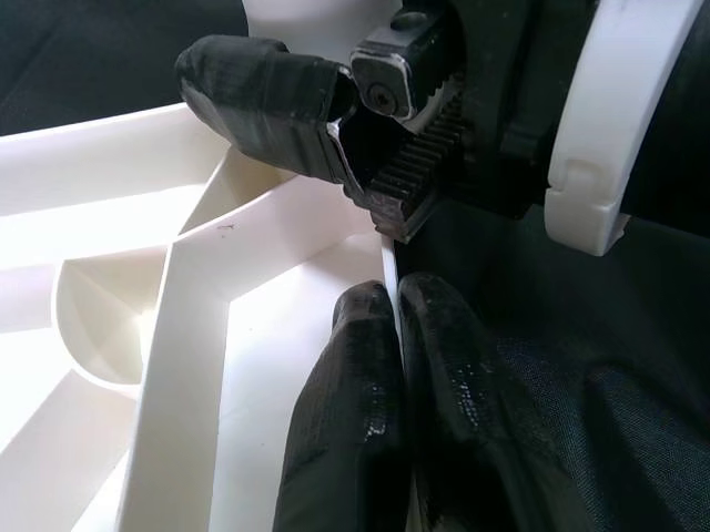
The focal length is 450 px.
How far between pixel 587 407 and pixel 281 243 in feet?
0.356

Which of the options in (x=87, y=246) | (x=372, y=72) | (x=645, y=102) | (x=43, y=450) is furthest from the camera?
(x=87, y=246)

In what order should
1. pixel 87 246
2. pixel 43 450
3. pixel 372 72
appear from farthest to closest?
pixel 87 246
pixel 43 450
pixel 372 72

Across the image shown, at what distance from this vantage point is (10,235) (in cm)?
18.4

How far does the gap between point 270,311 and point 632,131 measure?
0.117m

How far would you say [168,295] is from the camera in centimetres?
12.8

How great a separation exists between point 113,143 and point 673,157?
0.542 ft

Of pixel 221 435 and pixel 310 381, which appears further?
pixel 221 435

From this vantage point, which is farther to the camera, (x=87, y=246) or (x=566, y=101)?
(x=87, y=246)

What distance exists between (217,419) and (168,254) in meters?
0.052

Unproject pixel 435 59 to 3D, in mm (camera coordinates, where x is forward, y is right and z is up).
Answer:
(84, 14, 38)

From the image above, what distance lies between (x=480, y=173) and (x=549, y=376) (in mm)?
86

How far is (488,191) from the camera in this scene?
0.091m

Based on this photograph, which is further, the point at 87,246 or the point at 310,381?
the point at 87,246

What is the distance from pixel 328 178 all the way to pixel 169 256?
2.46 inches

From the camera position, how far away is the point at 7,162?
0.166m

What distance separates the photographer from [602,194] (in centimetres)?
7.2

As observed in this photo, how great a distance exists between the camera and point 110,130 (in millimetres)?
155

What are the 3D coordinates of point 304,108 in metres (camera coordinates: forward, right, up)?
(0.086, -0.011, 0.030)

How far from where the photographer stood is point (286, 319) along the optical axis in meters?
0.151

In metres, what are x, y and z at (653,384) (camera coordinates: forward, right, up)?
(0.135, 0.088, -0.036)

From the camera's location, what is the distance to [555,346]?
149 millimetres

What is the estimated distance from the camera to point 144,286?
0.492ft
